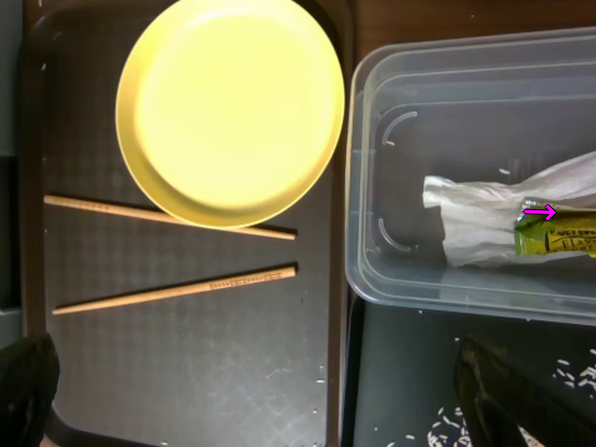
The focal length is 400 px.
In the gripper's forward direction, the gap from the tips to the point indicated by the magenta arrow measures 15.7 cm.
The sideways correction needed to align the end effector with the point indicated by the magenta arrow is 18.6 cm to the right.
